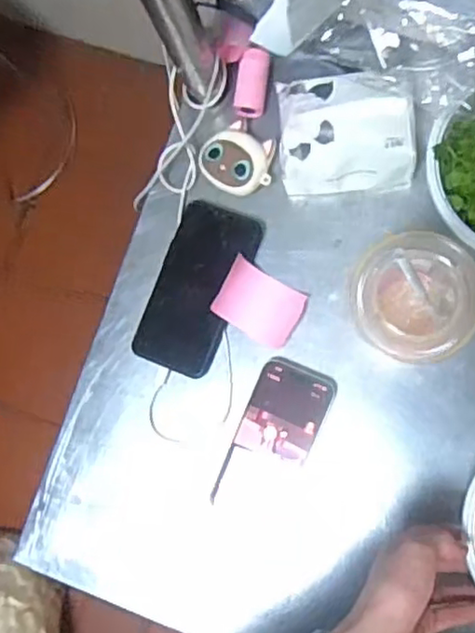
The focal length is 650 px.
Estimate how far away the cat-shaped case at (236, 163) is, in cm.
60.3
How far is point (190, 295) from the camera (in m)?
0.60
